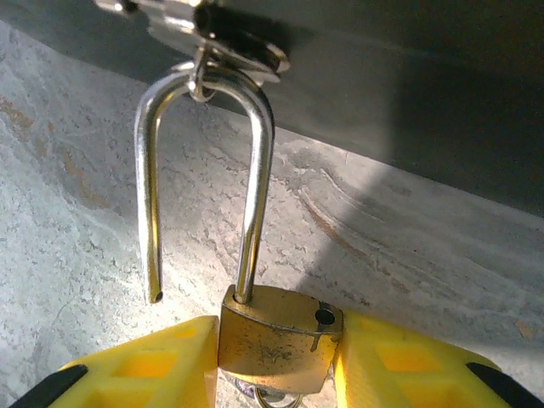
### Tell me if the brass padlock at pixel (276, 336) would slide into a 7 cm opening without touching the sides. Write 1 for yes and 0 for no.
1

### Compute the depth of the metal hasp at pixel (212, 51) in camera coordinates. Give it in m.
0.057 m

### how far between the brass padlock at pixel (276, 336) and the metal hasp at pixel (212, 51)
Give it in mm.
64 mm

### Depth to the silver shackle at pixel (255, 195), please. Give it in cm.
7.3 cm

